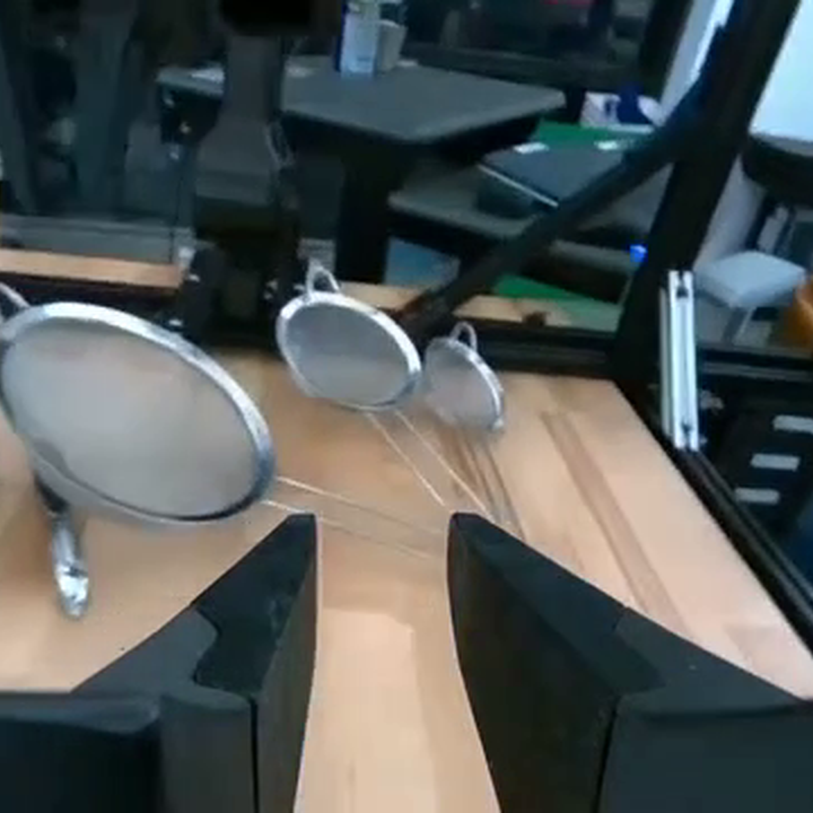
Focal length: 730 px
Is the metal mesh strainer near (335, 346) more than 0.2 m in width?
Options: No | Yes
No
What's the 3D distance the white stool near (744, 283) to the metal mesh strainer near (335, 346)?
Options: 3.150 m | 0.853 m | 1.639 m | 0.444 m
0.853 m
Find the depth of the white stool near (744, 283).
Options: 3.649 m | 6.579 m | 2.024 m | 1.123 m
1.123 m
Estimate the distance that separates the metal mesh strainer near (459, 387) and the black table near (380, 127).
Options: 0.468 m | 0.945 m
0.468 m
